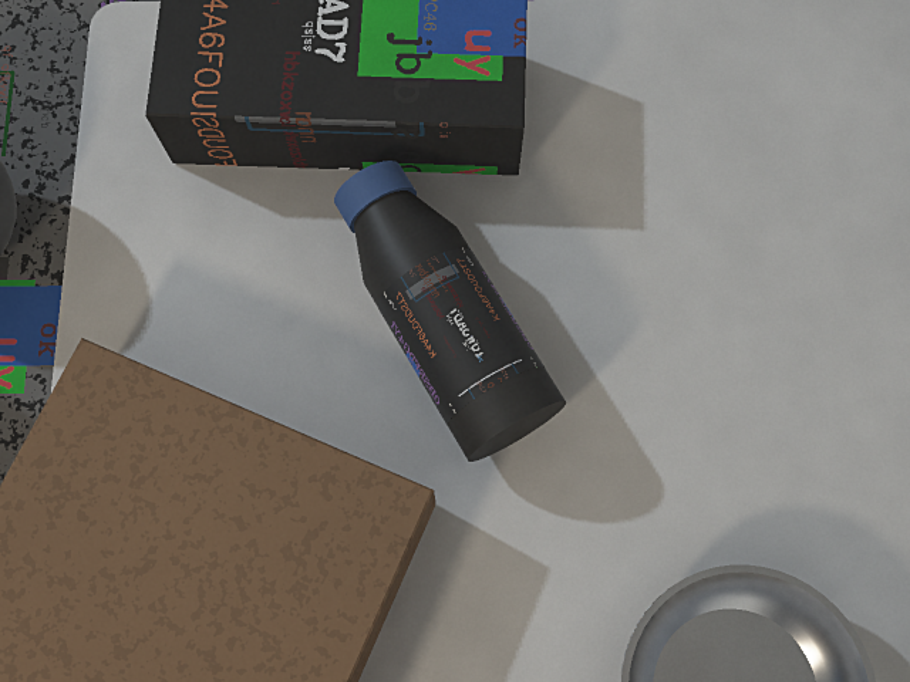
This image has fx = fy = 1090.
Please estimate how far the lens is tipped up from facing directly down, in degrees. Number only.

16

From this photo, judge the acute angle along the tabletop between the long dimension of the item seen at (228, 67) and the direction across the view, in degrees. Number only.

2

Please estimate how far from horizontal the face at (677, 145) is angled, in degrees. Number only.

0

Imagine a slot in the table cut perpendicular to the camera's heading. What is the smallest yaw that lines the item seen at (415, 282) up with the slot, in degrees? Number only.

60

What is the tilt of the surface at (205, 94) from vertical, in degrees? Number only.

90

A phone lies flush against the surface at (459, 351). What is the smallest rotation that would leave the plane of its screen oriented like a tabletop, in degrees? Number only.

16

